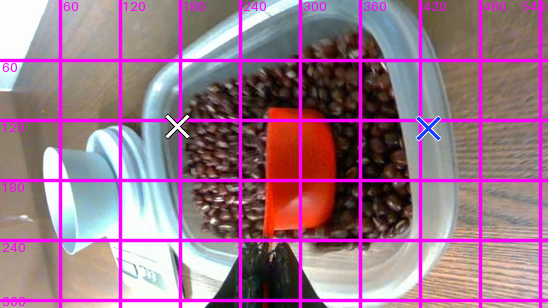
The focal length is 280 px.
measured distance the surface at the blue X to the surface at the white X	5.8 inches
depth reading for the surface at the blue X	2.9 inches
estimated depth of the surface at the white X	7.1 inches
